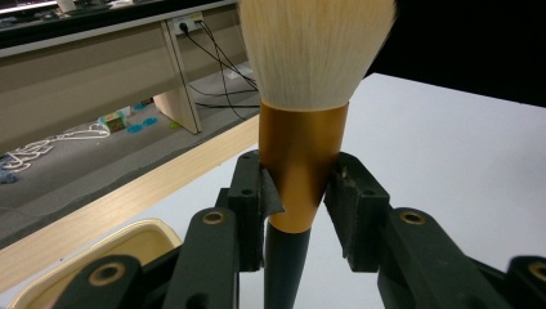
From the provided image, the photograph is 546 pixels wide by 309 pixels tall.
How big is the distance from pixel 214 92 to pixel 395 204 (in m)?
2.11

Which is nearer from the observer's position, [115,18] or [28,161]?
[115,18]

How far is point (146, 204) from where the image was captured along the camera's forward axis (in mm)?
368

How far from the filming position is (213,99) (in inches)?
85.05

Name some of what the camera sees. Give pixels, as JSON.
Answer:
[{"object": "makeup brush", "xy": [303, 168]}]

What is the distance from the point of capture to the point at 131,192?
15.37 inches

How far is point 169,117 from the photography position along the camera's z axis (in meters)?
1.99

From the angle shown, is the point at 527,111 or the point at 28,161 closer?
the point at 527,111

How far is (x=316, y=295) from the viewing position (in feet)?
0.75

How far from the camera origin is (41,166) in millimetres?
1625

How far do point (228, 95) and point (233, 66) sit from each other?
45.0 cm

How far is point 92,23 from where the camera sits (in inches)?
31.53

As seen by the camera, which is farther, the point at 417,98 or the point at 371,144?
the point at 417,98

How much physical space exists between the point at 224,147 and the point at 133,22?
696 millimetres

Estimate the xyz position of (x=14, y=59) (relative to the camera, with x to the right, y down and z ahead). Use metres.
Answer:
(-0.985, -0.361, 1.057)

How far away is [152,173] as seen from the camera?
0.42 metres

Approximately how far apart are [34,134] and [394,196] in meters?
1.46

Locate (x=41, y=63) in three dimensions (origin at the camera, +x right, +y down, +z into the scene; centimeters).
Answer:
(-93.3, -36.6, 111.5)
